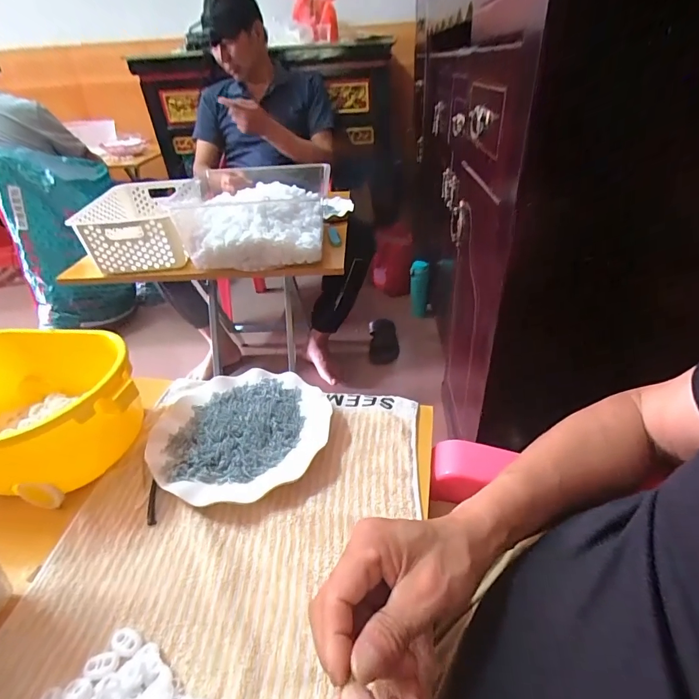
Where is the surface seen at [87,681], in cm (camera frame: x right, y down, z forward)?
(-17.5, 22.3, 27.3)

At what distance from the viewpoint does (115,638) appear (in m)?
0.29

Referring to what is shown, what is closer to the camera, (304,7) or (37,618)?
(37,618)

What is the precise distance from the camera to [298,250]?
79.5 centimetres

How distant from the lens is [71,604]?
0.32 metres

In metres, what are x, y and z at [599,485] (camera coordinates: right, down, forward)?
(0.203, 0.111, 0.322)

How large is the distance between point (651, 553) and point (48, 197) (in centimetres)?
165.0

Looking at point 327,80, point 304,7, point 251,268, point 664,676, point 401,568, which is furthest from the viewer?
point 304,7

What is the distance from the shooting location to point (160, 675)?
271mm

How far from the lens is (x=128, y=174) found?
205.7cm

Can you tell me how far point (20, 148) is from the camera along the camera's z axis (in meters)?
1.40

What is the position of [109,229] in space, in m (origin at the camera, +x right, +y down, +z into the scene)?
(-0.449, -0.225, 0.776)

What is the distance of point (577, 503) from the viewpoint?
1.029 feet

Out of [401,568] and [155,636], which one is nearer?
[401,568]

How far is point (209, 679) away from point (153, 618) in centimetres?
6.9

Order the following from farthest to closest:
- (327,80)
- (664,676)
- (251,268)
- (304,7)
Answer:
1. (304,7)
2. (327,80)
3. (251,268)
4. (664,676)

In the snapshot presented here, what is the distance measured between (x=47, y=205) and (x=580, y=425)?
159.3 centimetres

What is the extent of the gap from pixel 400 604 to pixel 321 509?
150 millimetres

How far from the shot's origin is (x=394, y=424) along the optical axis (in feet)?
1.49

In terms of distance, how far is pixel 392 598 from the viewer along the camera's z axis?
0.778 ft

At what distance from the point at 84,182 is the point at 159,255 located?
0.78 meters

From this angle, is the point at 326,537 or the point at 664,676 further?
the point at 326,537

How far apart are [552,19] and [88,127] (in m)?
2.56
